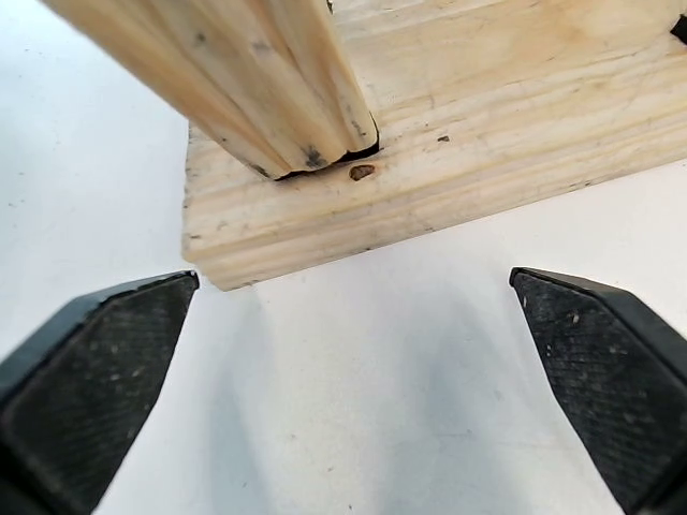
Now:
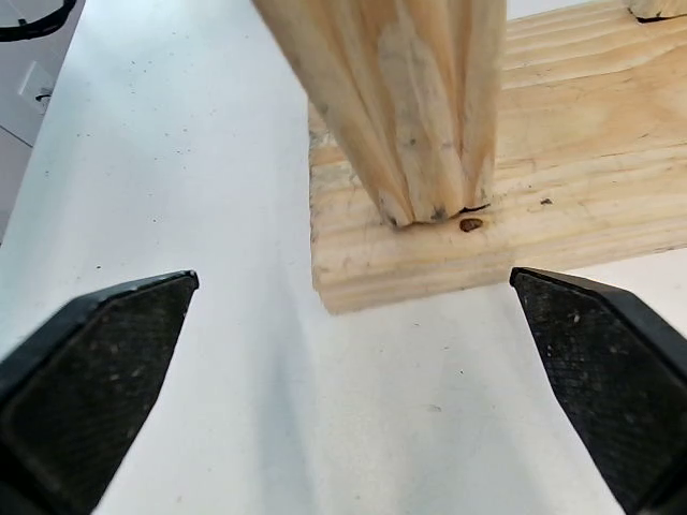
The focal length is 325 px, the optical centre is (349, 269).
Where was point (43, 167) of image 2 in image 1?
out of view
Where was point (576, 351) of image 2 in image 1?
on the gripper
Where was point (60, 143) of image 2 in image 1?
out of view
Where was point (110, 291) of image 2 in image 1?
on the gripper
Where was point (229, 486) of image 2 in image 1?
out of view
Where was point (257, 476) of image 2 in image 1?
out of view
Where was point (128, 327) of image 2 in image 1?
on the gripper
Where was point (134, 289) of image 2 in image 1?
on the gripper
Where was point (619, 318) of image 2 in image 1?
on the gripper
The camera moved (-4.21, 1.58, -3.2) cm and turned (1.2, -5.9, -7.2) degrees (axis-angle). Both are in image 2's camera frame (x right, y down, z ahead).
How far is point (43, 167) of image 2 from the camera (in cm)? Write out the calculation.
In image 1: out of view, so can't triangulate
Depth: about 25.0 cm
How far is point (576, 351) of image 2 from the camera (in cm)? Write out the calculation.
In image 1: it moves with the camera, so can't triangulate
Depth: about 7.1 cm
